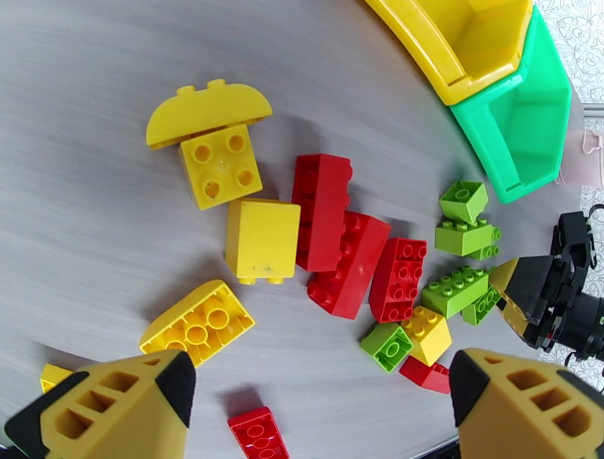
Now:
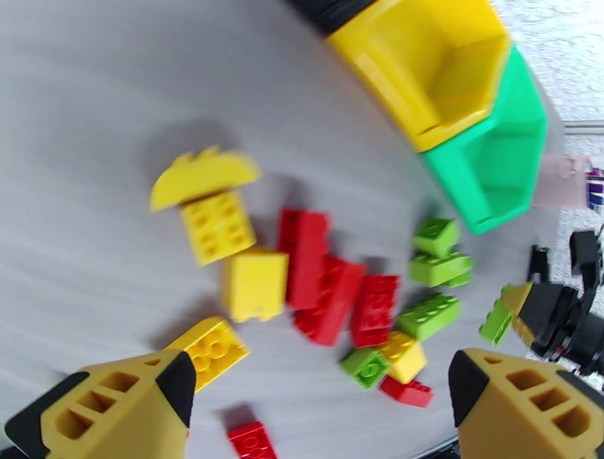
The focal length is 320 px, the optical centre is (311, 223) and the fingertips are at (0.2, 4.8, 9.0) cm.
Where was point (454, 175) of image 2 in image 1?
[484, 132]
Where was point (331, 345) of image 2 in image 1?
[349, 318]
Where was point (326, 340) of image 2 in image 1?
[344, 311]
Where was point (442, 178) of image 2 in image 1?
[471, 136]
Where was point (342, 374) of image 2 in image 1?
[360, 353]
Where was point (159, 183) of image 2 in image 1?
[157, 113]
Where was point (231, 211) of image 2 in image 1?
[238, 146]
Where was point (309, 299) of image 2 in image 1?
[326, 261]
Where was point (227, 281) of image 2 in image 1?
[231, 237]
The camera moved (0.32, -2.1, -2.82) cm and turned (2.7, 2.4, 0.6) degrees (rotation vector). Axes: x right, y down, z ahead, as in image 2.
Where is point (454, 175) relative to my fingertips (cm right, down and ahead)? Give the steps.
Same point in image 1: (484, 132)
Lens distortion: too large to triangulate
Depth by eye ≈ 25.5 cm
Right of the camera ≈ 12.4 cm
Down from the camera ≈ -4.2 cm
From the fingertips = (right, down, depth) - fingertips = (12.4, -4.2, 25.5) - (0.2, 4.8, 9.0) = (12.2, -9.0, 16.5) cm
Would closing now pinch that exact spot? no
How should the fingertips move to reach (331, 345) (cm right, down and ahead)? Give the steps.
Same point in image 1: (349, 318)
Lens distortion: too large to triangulate
Depth by eye ≈ 22.0 cm
Right of the camera ≈ 1.4 cm
Down from the camera ≈ 8.9 cm
From the fingertips = (right, down, depth) - fingertips = (1.4, 8.9, 22.0) - (0.2, 4.8, 9.0) = (1.2, 4.1, 13.0) cm
Would closing now pinch that exact spot? no
